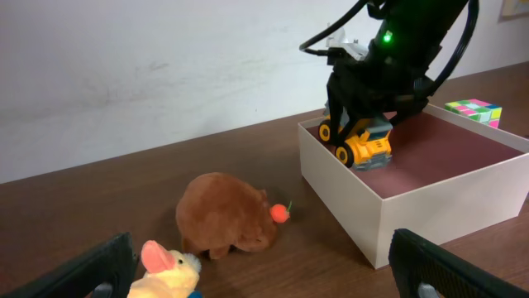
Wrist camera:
| alignment offset from the gripper axis to the yellow plush located at column 169, row 281 | Left 86 mm; down 140 mm. |
| the brown plush located at column 223, row 208 offset left or right of the jaws | Left 44 mm. |
| sensor-to-brown plush located at column 223, row 208 distance | 283 mm. |
| forward end effector travel left to the yellow plush located at column 169, row 281 | 93 mm. |
